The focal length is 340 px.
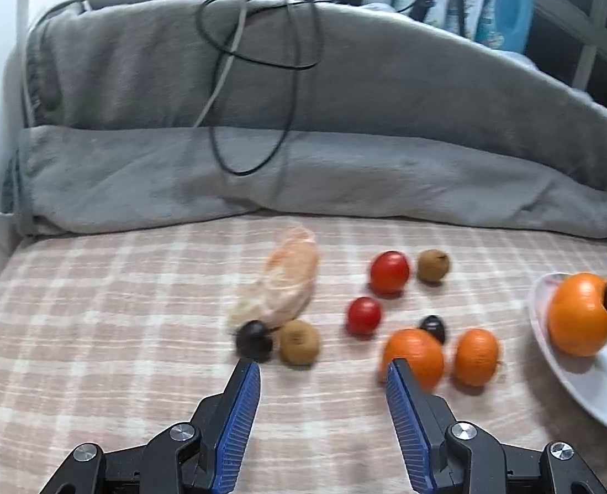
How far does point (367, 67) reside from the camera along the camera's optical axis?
0.959ft

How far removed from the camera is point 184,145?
0.290 m

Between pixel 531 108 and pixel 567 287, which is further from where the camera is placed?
pixel 531 108

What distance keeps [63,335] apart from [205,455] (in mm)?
183

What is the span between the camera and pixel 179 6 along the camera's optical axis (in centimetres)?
23.4

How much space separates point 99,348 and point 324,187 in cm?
22.8

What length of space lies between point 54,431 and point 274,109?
0.313m

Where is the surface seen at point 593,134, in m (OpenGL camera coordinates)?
(0.420, 0.181, -0.345)

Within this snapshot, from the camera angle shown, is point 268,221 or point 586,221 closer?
point 268,221

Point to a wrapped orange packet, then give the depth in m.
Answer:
(283, 284), 0.218 m

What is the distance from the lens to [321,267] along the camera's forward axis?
268 millimetres

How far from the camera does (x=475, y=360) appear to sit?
0.175m

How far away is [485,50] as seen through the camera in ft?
0.942

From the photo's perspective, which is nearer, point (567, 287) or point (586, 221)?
point (567, 287)

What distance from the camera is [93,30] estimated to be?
0.223 metres

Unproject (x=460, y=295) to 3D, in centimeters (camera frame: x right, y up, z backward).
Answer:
(13.0, -3.8, -26.0)

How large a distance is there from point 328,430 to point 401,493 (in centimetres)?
5.2

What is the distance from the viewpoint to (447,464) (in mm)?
62
